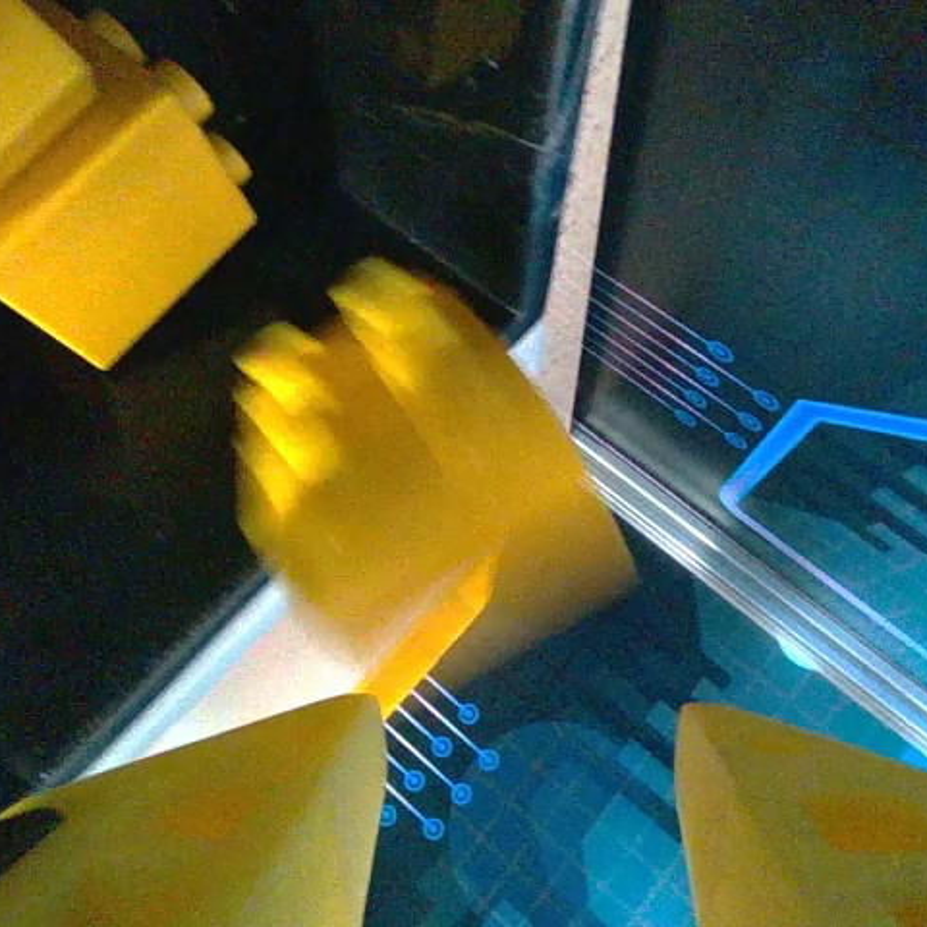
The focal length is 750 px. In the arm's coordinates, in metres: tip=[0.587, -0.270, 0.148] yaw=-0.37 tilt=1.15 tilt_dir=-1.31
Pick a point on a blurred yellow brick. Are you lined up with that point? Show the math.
Blurred yellow brick: pixel (406, 508)
Spot straight below the gripper: (31, 326)
Offset right in the picture ≈ 0.015 m
Offset up in the picture ≈ -0.014 m
Picture right, in the arm's axes = (cos(yaw), sin(yaw)) = (cos(-0.37), sin(-0.37)) = (0.932, -0.362)
Picture up, in the arm's axes = (-sin(yaw), cos(yaw)) = (0.362, 0.932)
Move = offset right × picture right + offset up × picture up = 0.015 × (0.932, -0.362) + (-0.014) × (0.362, 0.932) = (0.009, -0.018) m
Target = tip + move = (0.587, -0.270) + (0.009, -0.018) = (0.596, -0.288) m
Distance to move = √(0.009² + (-0.018)²) = 0.02012 m
Lined up (within 0.02 m)? 0.02012 ≥ 0.02, so no
